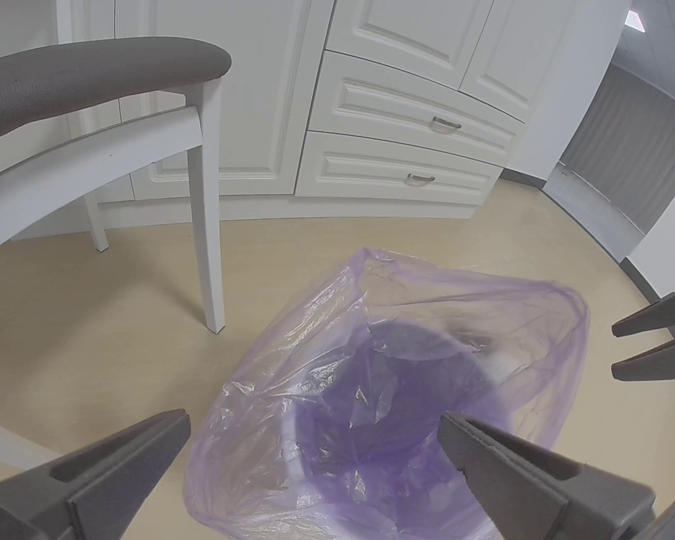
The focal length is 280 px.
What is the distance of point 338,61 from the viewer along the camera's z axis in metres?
0.51

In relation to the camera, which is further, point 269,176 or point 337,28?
point 269,176

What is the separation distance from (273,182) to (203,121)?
45.0cm

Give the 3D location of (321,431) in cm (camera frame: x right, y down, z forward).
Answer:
(-1.2, 13.1, 20.3)

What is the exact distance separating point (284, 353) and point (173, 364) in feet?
1.12

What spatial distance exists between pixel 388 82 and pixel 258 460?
72.7 cm

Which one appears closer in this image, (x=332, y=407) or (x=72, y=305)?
(x=332, y=407)

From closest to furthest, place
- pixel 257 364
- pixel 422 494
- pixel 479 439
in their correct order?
pixel 479 439, pixel 257 364, pixel 422 494

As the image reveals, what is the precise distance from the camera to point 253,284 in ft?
1.91

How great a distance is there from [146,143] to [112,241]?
1.767 feet

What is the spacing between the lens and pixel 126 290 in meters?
0.47

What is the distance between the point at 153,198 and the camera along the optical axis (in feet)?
1.84

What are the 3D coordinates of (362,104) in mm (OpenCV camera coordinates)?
(64, -389, 598)

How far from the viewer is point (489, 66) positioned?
621 millimetres

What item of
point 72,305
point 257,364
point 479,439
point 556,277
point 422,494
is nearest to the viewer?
point 479,439

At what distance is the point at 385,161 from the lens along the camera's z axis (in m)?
0.74

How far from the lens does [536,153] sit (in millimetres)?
1840

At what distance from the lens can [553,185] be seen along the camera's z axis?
2301mm

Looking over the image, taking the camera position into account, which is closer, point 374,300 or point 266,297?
point 374,300

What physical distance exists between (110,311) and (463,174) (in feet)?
3.54

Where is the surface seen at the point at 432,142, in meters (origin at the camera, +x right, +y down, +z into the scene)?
(0.279, -0.370, 0.749)

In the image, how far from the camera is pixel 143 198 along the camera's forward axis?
54.8cm

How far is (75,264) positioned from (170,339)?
0.33 metres
